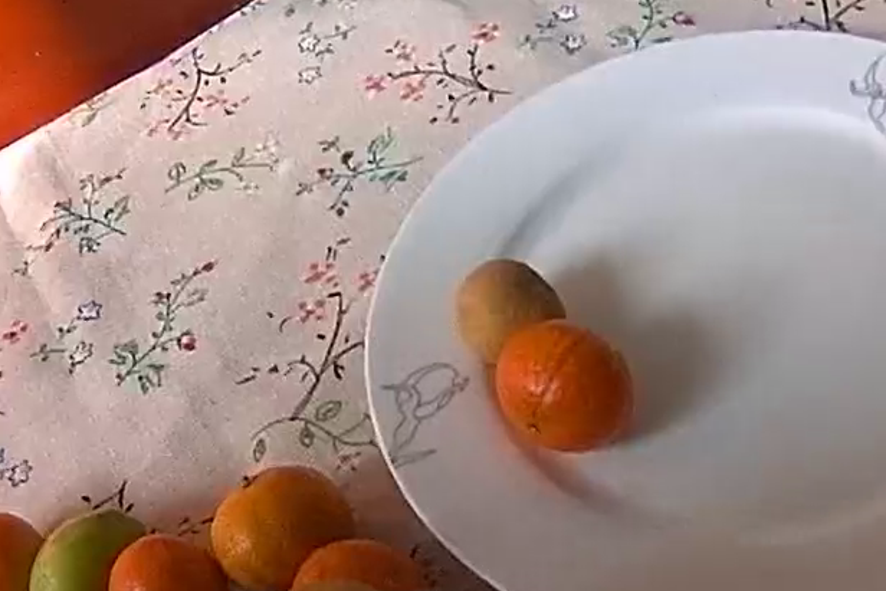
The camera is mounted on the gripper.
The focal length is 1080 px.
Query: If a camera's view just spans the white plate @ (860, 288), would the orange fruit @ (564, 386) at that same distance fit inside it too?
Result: yes
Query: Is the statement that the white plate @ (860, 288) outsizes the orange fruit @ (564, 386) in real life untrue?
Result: no
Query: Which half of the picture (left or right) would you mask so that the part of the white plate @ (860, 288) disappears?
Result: right
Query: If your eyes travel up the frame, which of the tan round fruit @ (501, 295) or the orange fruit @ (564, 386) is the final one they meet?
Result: the tan round fruit
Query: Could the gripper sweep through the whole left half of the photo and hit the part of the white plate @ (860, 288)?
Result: no
